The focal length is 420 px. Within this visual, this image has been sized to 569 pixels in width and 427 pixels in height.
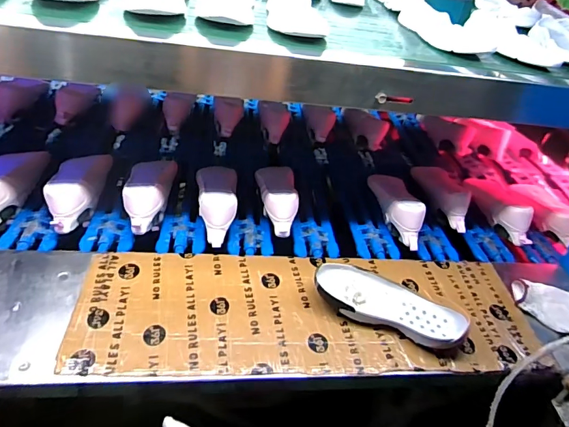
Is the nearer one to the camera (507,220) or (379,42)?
(379,42)

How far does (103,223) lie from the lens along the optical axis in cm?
85.3

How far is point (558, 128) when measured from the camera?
0.89m

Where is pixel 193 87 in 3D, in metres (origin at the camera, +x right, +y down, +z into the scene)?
(-0.288, -0.402, 1.295)

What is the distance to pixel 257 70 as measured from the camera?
1.21 m

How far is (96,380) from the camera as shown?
0.60 meters

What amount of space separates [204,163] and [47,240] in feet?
1.38

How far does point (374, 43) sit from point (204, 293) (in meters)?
0.53

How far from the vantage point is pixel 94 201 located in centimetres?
87.0

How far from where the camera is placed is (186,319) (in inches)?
26.97

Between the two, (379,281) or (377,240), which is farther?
(377,240)

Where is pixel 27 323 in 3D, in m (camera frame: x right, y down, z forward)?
(-0.374, 0.156, 0.647)

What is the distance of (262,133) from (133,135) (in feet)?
1.16

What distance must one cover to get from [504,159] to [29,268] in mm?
1196

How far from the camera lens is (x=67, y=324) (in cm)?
65.1

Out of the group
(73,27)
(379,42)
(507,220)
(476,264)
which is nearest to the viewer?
(73,27)

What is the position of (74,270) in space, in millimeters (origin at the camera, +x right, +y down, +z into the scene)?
(-348, 92, 724)

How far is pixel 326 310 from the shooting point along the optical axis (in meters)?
0.73

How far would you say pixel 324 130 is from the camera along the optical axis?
1177mm

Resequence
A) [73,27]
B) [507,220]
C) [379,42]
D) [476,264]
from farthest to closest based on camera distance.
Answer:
[507,220] > [476,264] > [379,42] > [73,27]

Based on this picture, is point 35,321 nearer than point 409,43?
Yes

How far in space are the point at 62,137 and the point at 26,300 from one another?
55.2 centimetres

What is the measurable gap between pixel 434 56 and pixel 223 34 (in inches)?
15.08
